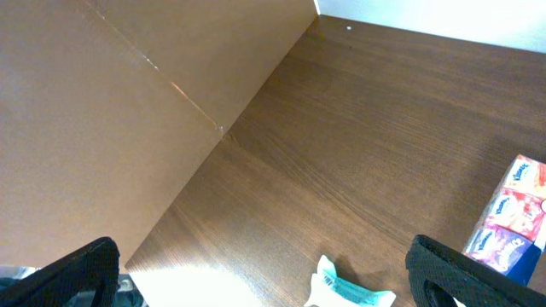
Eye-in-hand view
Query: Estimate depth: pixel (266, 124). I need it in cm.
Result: 65.5 centimetres from the camera.
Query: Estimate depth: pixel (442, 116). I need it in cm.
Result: 49.9 centimetres from the camera.
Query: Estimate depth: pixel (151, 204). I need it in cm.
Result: 62.6 centimetres from the camera.
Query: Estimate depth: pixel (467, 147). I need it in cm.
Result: 46.1 centimetres from the camera.
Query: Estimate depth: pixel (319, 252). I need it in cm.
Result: 48.2 centimetres from the camera.
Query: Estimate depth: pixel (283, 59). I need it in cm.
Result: 72.8 centimetres from the camera.
